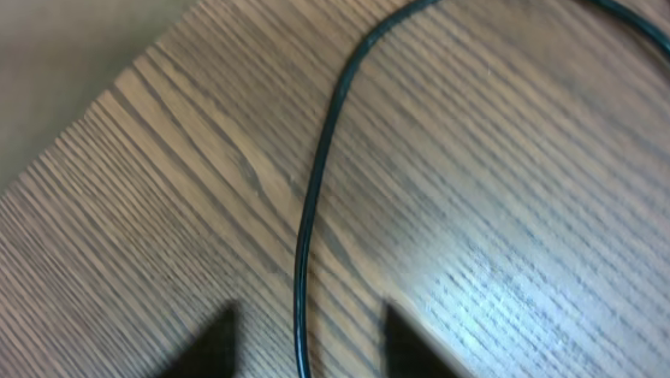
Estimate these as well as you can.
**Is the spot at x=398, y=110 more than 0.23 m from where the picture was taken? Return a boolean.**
False

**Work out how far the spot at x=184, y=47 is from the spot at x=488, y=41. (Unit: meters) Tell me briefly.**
0.129 m or so.

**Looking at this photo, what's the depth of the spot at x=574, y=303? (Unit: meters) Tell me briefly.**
Approximately 0.155 m.

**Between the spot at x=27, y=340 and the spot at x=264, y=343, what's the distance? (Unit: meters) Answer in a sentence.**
The distance is about 0.106 m.

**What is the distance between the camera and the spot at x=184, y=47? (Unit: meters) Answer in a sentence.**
I'd estimate 0.167 m.

